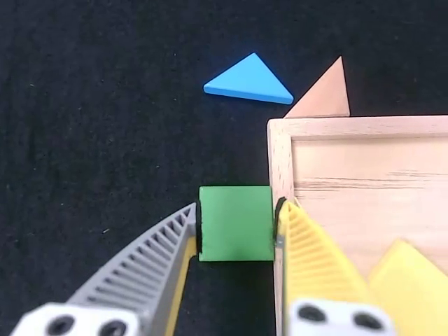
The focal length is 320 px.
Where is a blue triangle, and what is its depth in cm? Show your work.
Location: (249, 80)
Opposite edges: (247, 98), (253, 53)
Span in the image = sqrt((253 - 247)**2 + (98 - 53)**2) = 45 px
Real span ~ 2.4 cm
Depth = focal length * real span / span in the image = 320 * 2.4 / 45 = 17.1 cm
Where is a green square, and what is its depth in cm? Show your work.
Location: (236, 230)
Opposite edges: (236, 187), (236, 260)
Span in the image = 260 - 187 = 73 px
Real span ~ 3.2 cm
Depth = focal length * real span / span in the image = 320 * 3.2 / 73 = 14.0 cm
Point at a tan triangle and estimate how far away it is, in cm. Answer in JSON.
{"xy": [325, 99], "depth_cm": 16.2}
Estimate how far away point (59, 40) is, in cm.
17.8
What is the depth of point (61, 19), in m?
0.181
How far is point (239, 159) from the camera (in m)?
0.162
